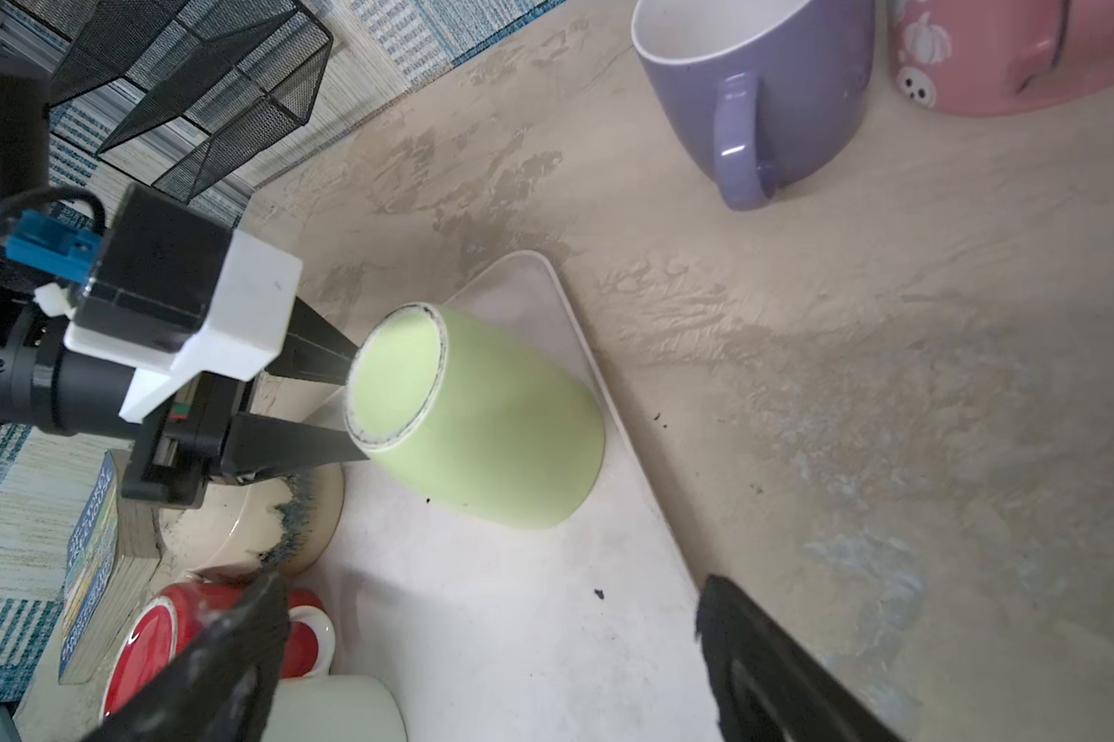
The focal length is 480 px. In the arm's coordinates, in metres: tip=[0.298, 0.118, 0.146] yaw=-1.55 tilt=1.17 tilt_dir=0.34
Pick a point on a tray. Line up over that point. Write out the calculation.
Tray: at (527, 670)
Spot straight below the gripper: (693, 643)
Offset right in the picture ≈ -0.075 m
Offset up in the picture ≈ -0.006 m
Picture right, in the arm's axes = (cos(yaw), sin(yaw)) = (cos(-1.55), sin(-1.55)) = (0.021, -1.000)
Picture up, in the arm's axes = (-sin(yaw), cos(yaw)) = (1.000, 0.021)
Move = offset right × picture right + offset up × picture up = -0.075 × (0.021, -1.000) + (-0.006) × (1.000, 0.021) = (-0.008, 0.075) m
Target = tip + move = (0.298, 0.118) + (-0.008, 0.075) = (0.290, 0.193) m
Length of the move = √((-0.008)² + 0.075²) = 0.075 m
Lined up before moving (within 0.02 m)? 0.075 ≥ 0.02, so no
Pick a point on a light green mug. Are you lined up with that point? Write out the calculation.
Light green mug: at (480, 423)
Spot straight below the gripper: (693, 643)
Offset right in the picture ≈ -0.036 m
Offset up in the picture ≈ 0.064 m
Picture right, in the arm's axes = (cos(yaw), sin(yaw)) = (cos(-1.55), sin(-1.55)) = (0.021, -1.000)
Picture up, in the arm's axes = (-sin(yaw), cos(yaw)) = (1.000, 0.021)
Move = offset right × picture right + offset up × picture up = -0.036 × (0.021, -1.000) + 0.064 × (1.000, 0.021) = (0.063, 0.037) m
Target = tip + move = (0.298, 0.118) + (0.063, 0.037) = (0.361, 0.155) m
Length of the move = √(0.063² + 0.037²) = 0.073 m
Lined up (within 0.02 m)? 0.073 ≥ 0.02, so no
